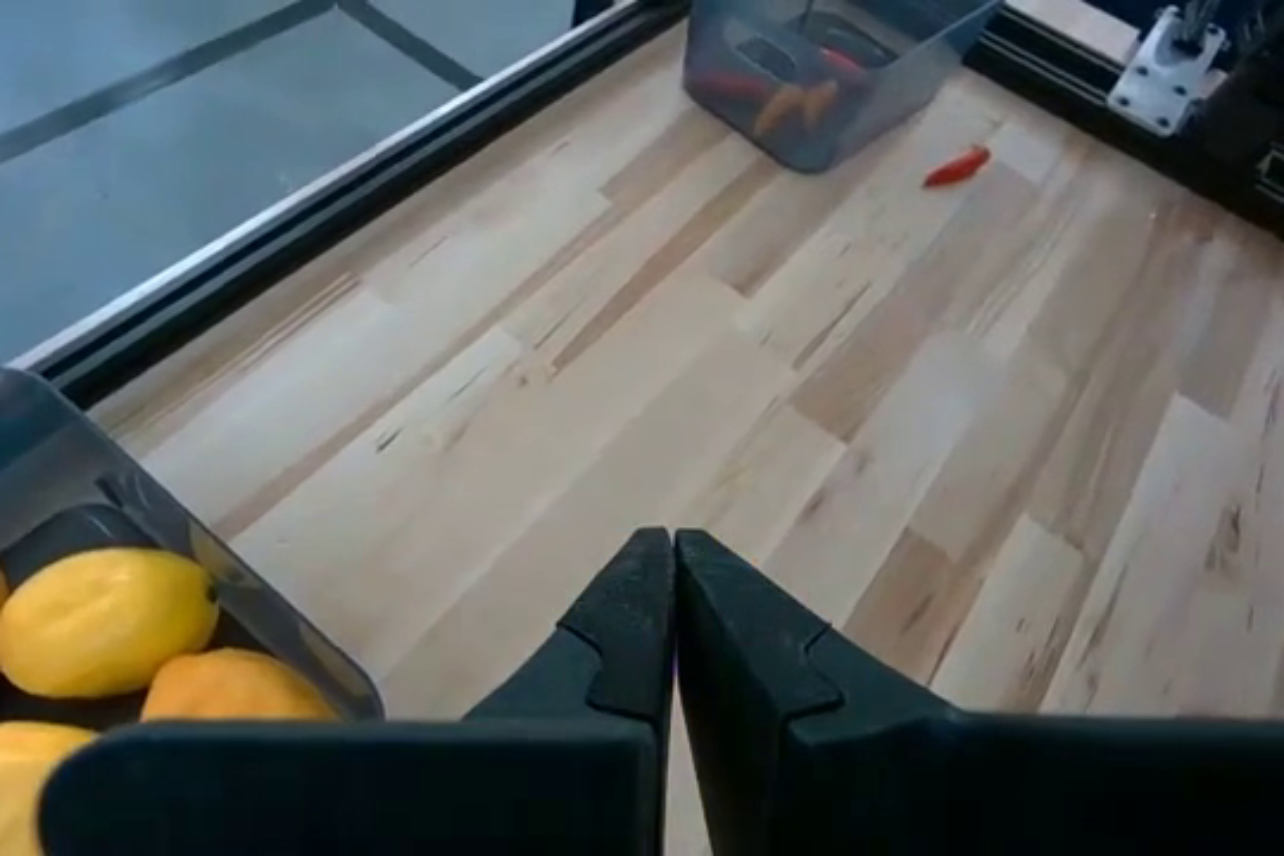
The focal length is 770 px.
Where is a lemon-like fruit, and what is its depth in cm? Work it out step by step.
Pixel: (115, 609)
Edges: (97, 550), (115, 694)
Size in pixels = √((115 − 97)² + (694 − 550)²) = 145 px
Physical size ≈ 4.9 cm
Depth = focal length × physical size ÷ size in pixels = 770 × 4.9 ÷ 145 = 26.0 cm
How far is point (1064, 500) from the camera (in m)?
0.395
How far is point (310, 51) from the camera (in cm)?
185.1
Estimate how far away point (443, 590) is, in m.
0.326
